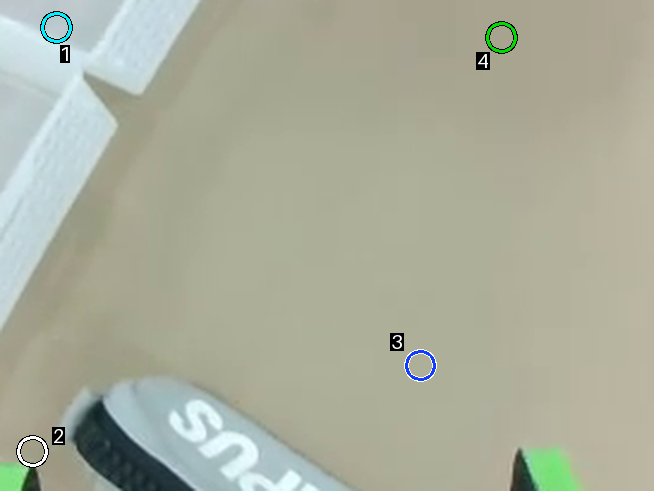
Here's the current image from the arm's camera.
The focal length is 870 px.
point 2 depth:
49 centimetres
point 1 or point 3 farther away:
point 1
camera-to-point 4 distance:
49 centimetres
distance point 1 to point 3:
33 centimetres
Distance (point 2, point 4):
37 centimetres
